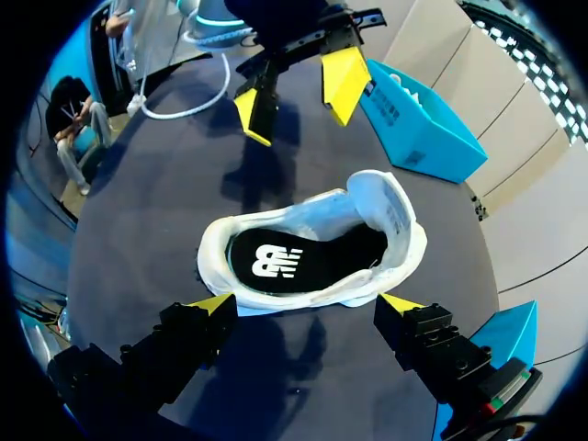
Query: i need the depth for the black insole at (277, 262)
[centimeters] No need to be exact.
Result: 17 cm.
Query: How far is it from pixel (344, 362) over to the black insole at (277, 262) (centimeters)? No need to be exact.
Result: 16 cm.
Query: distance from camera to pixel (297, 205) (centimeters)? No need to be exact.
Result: 17 cm.
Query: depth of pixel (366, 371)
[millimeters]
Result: 196 mm.
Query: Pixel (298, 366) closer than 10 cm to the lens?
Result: No.
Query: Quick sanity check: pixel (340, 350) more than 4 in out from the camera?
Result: Yes.
